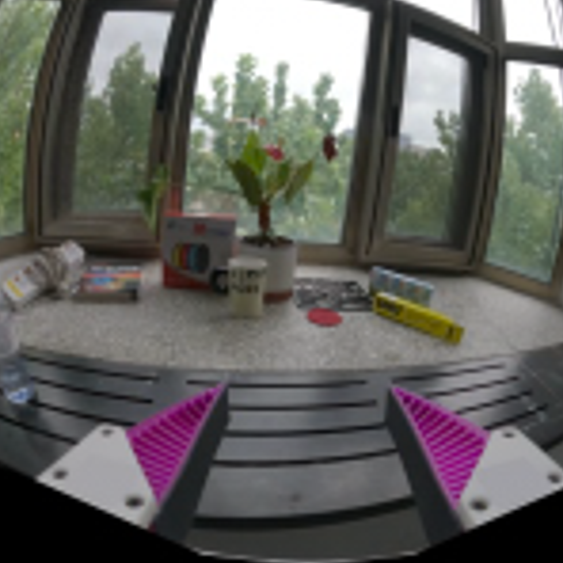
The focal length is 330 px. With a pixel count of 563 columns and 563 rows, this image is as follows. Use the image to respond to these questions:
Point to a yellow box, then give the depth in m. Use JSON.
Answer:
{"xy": [420, 317], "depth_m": 0.802}

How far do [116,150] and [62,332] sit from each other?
0.791 meters

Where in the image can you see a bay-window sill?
(340, 329)

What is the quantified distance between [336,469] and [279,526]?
0.114 m

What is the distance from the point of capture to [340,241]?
1.330 m

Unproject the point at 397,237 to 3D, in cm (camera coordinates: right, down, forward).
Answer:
(47.9, -18.0, 131.4)

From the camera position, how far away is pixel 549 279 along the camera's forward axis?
3.610 feet

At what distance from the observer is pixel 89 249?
1132 mm

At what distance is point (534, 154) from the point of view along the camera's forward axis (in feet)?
3.473

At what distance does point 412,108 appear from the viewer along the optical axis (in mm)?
1138

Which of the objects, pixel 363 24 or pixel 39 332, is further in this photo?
pixel 363 24

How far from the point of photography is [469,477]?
7.4cm

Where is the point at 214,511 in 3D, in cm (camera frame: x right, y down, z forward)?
(-8.3, 26.8, 31.2)

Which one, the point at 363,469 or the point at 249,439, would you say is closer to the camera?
the point at 363,469

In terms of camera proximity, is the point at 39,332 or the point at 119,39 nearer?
the point at 39,332

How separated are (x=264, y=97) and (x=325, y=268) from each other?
27.27 inches

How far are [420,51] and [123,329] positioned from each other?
1.447 metres

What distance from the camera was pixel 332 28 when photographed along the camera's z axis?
1020mm

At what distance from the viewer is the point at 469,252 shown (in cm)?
130.7
